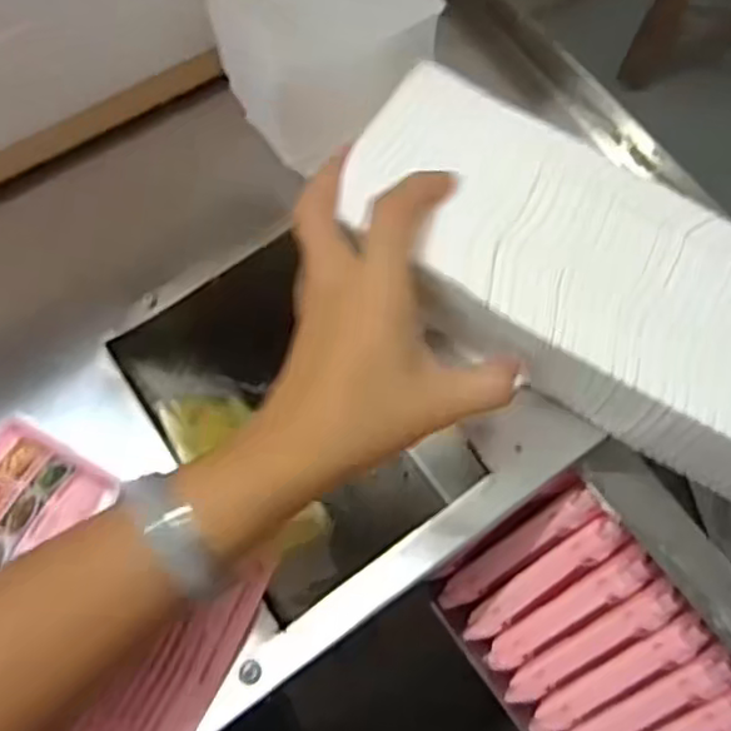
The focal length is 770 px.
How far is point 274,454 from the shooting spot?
30.8 centimetres

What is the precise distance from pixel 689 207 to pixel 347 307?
16.4 centimetres

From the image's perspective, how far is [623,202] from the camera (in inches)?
13.48

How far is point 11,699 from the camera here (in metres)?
0.279

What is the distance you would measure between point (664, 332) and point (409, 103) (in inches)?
6.37

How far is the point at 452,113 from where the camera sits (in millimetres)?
364

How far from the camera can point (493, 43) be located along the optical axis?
461 mm

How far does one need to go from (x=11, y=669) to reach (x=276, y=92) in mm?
289

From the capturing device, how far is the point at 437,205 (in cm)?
34.2

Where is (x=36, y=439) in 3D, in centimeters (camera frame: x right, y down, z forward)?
(-16.1, 3.4, 39.0)

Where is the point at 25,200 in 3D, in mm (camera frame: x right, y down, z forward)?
(-200, -101, 461)

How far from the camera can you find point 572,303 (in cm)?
33.0

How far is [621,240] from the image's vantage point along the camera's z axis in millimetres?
338

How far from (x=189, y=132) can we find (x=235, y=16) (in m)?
0.092

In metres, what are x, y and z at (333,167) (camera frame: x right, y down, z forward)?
(-0.013, -0.095, 0.354)

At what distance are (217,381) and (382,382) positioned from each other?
0.560 feet

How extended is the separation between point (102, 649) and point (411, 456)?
0.960ft

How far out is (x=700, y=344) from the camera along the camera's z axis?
0.326m
